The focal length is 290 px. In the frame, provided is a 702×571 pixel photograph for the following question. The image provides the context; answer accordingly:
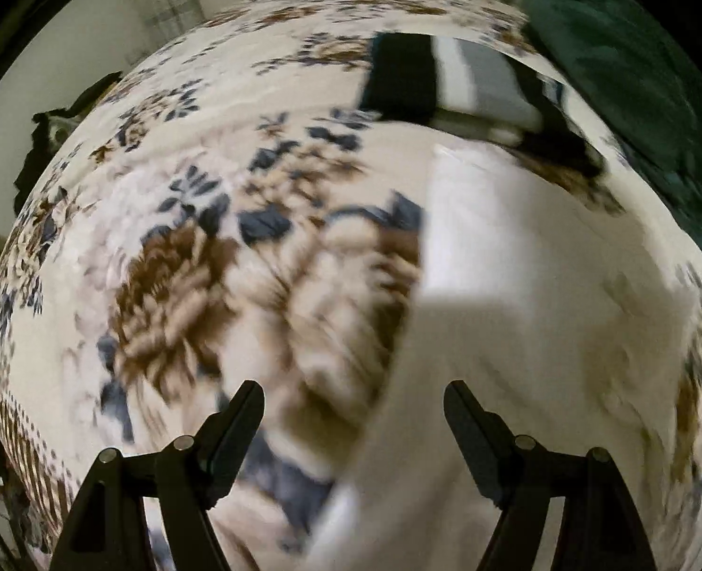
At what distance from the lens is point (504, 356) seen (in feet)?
0.588

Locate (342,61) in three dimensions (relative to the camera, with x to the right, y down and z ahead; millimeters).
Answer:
(-13, -318, 318)

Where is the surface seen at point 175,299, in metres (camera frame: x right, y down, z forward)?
(-0.134, 0.009, 0.192)

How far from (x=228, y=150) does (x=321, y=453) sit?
283mm

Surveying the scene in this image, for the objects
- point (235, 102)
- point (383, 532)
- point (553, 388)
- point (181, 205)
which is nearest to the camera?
point (383, 532)

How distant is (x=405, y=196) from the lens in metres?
0.227

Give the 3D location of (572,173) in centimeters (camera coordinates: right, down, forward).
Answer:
(25.5, -13.6, 24.3)

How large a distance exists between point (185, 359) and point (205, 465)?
0.140 meters

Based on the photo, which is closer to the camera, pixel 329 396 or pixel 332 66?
pixel 329 396

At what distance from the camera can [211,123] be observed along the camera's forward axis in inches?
10.86

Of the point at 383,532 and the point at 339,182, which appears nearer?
the point at 383,532

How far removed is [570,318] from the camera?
0.617 ft

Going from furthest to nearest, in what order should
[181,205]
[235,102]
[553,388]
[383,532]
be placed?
[235,102], [181,205], [553,388], [383,532]

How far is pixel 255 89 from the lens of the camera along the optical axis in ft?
0.980

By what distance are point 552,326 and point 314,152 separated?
25.4cm

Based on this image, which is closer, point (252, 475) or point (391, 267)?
point (252, 475)

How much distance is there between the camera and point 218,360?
0.581 feet

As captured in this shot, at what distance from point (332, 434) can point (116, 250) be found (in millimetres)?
266

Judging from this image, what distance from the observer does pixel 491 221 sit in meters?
0.220

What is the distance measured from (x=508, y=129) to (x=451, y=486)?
12.75 inches

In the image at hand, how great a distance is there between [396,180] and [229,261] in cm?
15.0

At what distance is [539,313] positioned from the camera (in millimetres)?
191

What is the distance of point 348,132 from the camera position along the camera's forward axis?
25.6 centimetres
